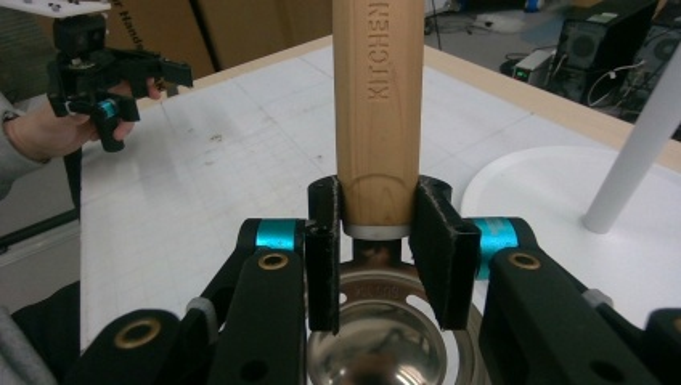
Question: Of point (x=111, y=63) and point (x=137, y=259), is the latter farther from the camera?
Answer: no

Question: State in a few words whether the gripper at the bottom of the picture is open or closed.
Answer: Closed around an object

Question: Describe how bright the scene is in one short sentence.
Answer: The scene is evenly lit and fairly bright.

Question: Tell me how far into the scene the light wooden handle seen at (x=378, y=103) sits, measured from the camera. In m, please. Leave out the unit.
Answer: 0.095

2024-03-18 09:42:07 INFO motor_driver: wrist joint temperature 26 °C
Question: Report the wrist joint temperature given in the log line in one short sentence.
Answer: The wrist joint temperature is 26 °C.

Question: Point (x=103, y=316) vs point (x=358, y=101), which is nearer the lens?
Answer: point (x=358, y=101)

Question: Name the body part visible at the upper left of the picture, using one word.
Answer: Hand

